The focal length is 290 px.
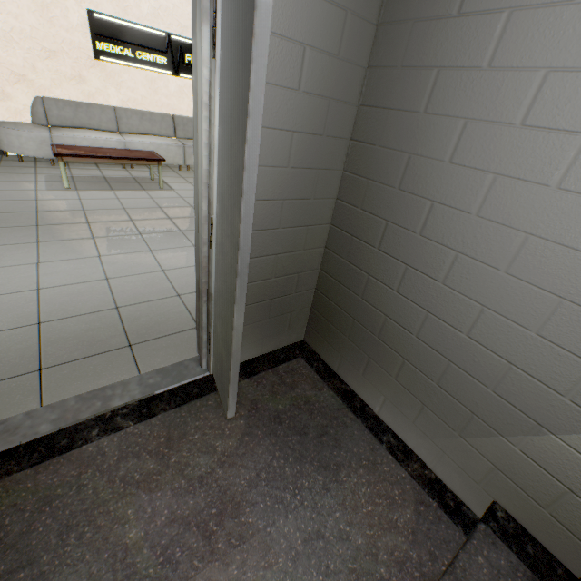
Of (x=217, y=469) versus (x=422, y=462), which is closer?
(x=217, y=469)

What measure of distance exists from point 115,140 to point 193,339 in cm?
576

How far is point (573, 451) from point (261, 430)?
1390 mm

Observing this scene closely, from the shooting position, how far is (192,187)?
19.3 feet

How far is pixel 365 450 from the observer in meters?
1.69

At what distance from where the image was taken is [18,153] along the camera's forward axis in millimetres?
5367

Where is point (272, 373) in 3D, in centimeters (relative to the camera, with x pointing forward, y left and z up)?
(207, 13, -59)

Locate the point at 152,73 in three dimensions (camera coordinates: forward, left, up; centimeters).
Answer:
(643, 304, 479)

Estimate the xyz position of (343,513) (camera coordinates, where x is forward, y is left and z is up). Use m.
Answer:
(1.40, -0.26, -1.07)

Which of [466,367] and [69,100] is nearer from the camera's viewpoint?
[466,367]

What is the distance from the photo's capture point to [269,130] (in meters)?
1.36

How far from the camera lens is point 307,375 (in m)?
2.10

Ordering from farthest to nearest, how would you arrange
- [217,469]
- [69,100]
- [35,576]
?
[69,100]
[217,469]
[35,576]

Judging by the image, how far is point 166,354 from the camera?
81.4 inches

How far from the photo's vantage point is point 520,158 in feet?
3.50

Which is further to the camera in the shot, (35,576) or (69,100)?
(69,100)

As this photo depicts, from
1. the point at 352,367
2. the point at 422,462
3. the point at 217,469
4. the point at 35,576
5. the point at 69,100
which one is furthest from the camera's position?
the point at 69,100

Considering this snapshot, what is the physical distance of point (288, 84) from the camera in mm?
1301

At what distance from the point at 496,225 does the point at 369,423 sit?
134 centimetres

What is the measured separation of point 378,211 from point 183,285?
2.00m

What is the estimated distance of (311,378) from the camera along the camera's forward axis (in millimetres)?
2088

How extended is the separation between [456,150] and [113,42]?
7.60 metres

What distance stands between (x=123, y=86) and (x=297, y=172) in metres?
7.02
